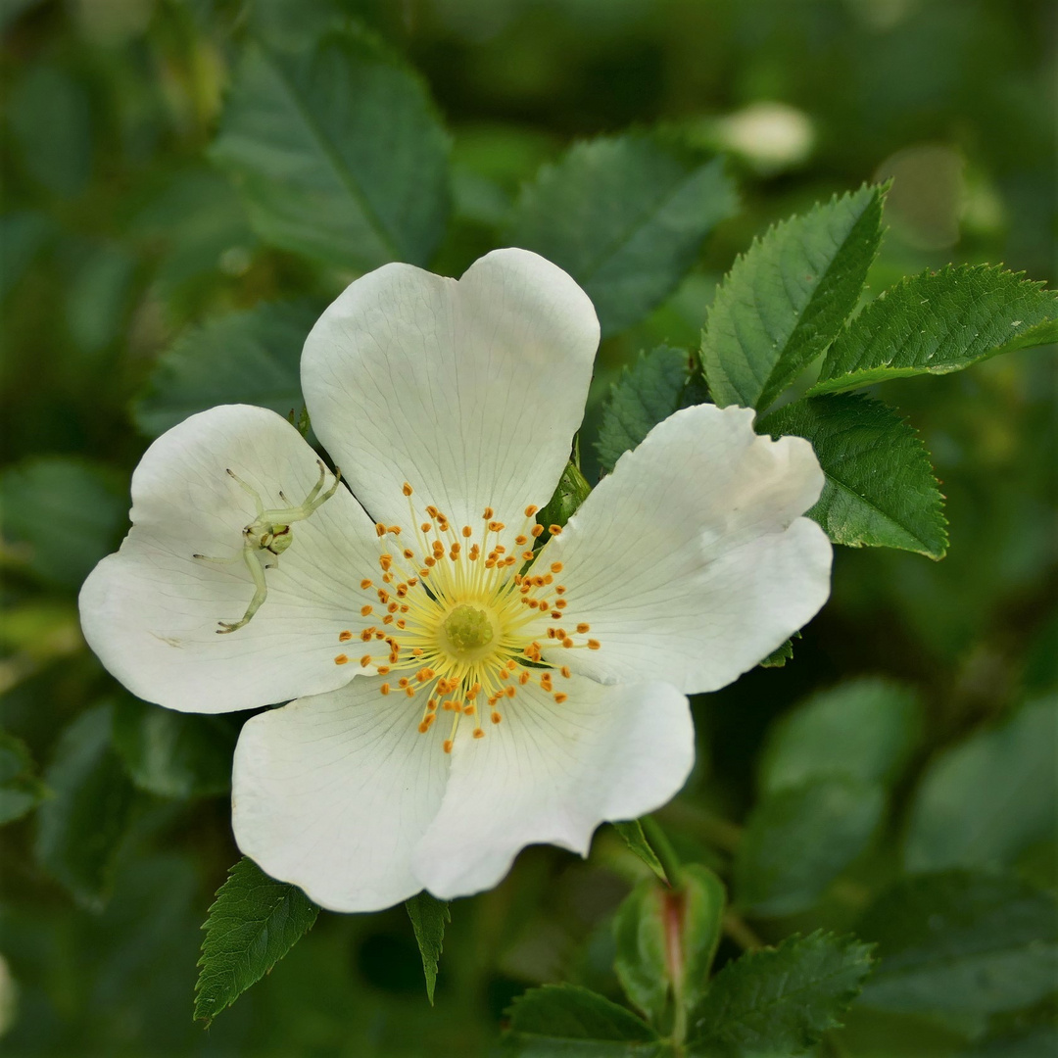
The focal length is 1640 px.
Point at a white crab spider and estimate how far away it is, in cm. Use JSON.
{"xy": [269, 538], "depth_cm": 10.5}
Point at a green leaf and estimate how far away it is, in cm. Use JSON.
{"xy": [336, 151], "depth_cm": 13.2}
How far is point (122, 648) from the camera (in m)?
0.103
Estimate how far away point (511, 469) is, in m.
0.112
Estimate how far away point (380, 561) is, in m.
0.114
